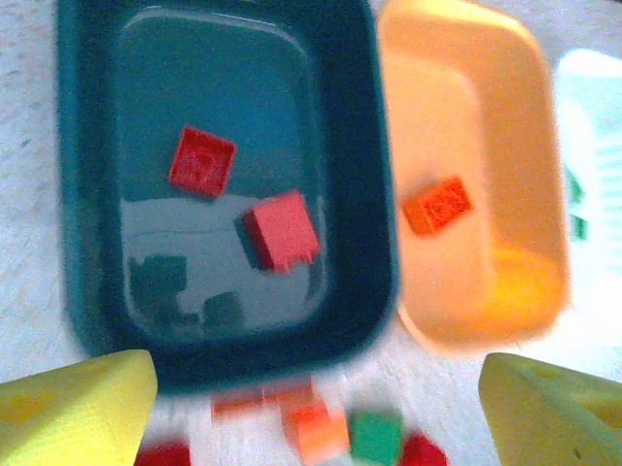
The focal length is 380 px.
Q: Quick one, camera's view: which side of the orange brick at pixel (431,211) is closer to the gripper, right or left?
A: Left
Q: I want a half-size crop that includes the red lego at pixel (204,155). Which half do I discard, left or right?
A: Right
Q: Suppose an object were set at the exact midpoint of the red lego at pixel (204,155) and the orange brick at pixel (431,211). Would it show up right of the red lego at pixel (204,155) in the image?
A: Yes
